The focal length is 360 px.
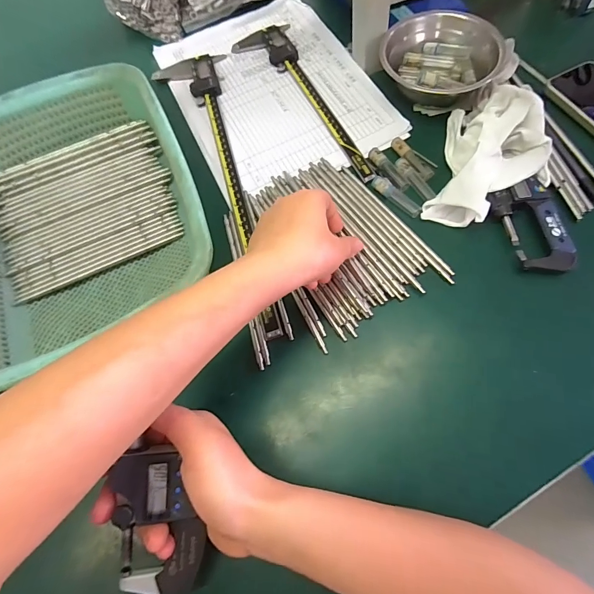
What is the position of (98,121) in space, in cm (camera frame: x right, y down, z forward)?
(-21.6, -19.6, 41.2)

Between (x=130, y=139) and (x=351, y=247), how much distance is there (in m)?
0.28

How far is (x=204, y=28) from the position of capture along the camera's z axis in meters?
0.48

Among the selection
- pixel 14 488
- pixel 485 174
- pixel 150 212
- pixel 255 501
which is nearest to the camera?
pixel 14 488

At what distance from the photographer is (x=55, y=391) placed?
0.17 metres

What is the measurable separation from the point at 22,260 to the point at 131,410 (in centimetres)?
28.9

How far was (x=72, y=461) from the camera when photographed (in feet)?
0.56

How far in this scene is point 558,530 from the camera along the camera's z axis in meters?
0.80

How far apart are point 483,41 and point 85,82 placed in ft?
1.35

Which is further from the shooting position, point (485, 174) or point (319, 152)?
point (319, 152)

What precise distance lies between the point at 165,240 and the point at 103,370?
0.739 feet

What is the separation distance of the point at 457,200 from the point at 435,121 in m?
0.14

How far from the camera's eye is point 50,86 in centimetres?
38.0

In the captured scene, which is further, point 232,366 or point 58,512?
point 232,366

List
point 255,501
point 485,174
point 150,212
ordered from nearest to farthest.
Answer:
point 255,501 → point 485,174 → point 150,212

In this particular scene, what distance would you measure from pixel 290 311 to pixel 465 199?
18.7cm

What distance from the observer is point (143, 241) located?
0.38 meters

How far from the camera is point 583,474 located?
0.81 metres

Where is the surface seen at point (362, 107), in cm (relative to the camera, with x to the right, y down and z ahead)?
(7.8, -22.1, 40.1)

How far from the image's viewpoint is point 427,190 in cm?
34.9

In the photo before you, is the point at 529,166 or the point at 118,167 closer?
the point at 529,166

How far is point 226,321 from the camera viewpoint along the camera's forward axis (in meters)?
0.21

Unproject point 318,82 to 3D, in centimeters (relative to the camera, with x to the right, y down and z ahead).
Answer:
(2.8, -26.2, 42.2)
